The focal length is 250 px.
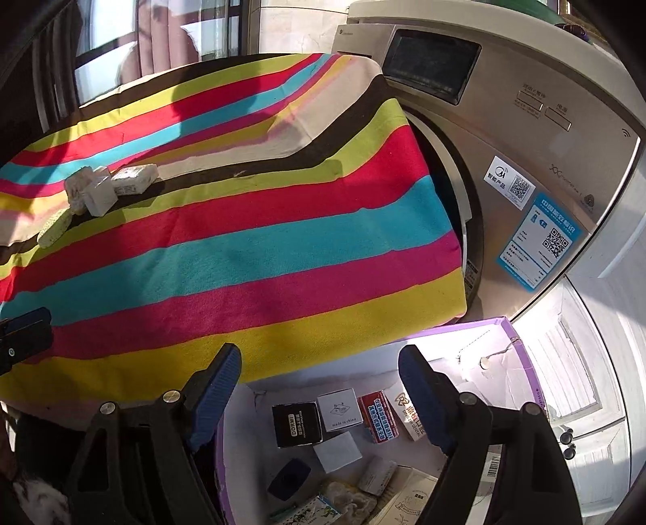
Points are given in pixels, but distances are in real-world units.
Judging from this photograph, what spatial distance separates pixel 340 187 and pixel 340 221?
6.3 cm

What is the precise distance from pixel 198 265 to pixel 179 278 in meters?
0.021

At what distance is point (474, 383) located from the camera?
0.268 metres

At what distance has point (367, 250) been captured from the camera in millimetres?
223

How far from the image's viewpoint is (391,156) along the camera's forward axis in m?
0.252

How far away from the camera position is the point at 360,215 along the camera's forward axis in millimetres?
253

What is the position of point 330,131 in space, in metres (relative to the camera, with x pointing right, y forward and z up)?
(0.016, 0.303, 0.202)

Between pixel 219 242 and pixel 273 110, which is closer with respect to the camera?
pixel 219 242

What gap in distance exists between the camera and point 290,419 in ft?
0.588

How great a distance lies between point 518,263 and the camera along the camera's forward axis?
0.222m

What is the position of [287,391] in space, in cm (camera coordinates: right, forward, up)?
(-3.6, 26.7, -13.3)

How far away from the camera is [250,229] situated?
230mm

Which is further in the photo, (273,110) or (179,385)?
(273,110)

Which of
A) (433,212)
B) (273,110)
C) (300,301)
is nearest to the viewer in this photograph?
(300,301)

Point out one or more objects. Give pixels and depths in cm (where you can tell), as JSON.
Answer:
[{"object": "purple-rimmed box", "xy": [521, 347], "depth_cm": 19.9}, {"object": "red packet", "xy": [378, 416], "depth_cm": 22.9}, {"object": "washer", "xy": [525, 133]}, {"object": "white carton", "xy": [339, 410], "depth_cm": 22.5}, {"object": "black carton", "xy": [297, 424], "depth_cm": 17.7}]

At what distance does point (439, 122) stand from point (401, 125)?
0.069 meters

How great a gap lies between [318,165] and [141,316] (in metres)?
0.276

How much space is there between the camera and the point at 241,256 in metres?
0.209
